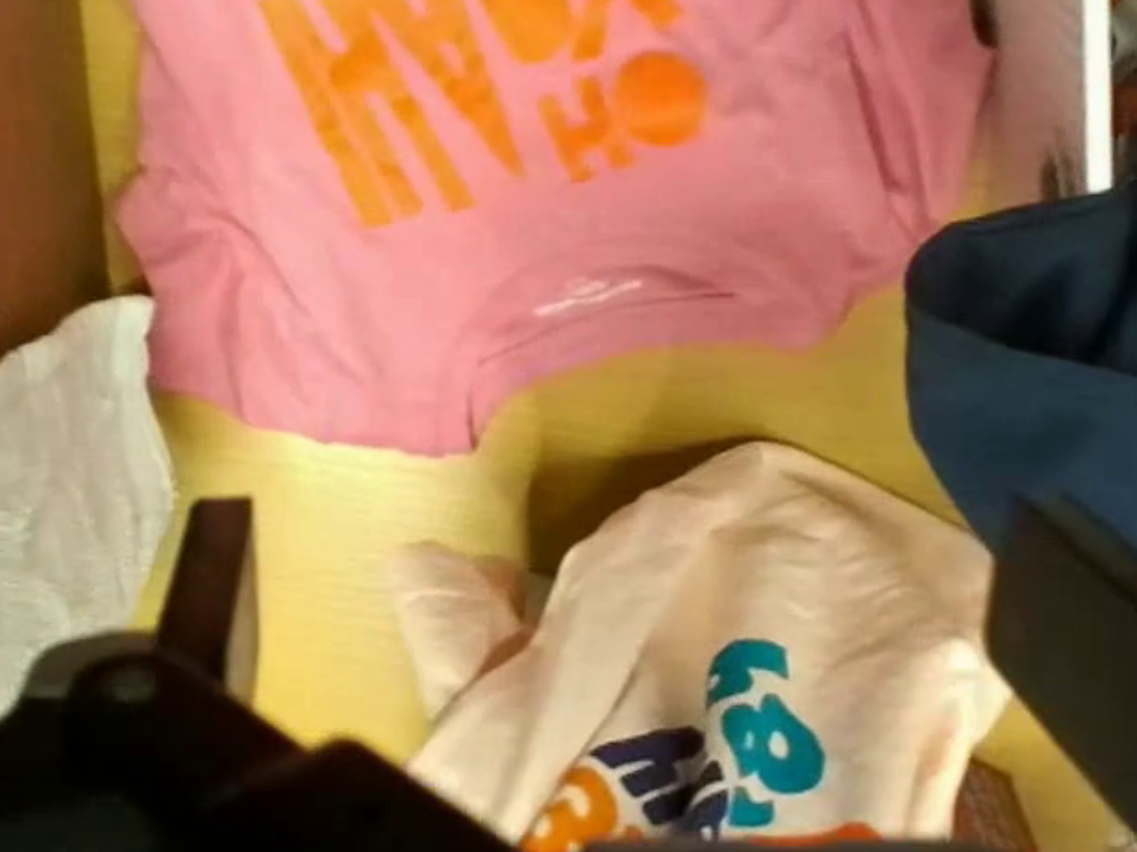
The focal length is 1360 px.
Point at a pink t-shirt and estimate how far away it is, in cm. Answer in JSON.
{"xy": [569, 62], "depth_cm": 51.0}
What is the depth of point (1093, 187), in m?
0.343
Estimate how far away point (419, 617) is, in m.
0.451
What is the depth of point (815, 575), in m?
0.506
